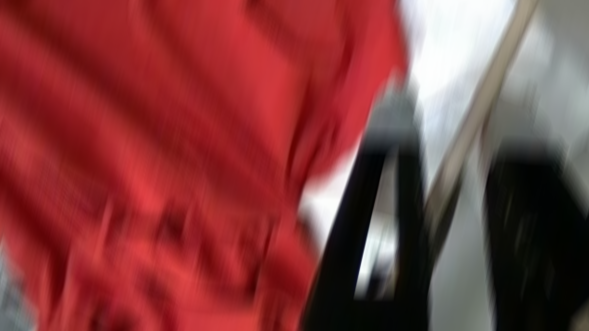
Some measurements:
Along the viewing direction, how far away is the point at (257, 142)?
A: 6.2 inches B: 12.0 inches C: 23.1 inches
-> B
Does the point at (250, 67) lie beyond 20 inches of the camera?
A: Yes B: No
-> B
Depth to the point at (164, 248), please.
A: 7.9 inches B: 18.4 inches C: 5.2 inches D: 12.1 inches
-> D
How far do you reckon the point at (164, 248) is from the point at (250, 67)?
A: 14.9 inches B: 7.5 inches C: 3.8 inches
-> C
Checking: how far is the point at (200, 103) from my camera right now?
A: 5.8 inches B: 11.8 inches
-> B
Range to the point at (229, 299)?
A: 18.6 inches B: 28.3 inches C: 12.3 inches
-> C
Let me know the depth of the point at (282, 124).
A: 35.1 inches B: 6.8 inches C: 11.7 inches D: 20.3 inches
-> C
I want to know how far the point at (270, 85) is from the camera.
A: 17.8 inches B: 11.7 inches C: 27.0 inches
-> B
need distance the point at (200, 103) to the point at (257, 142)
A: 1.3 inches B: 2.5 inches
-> A
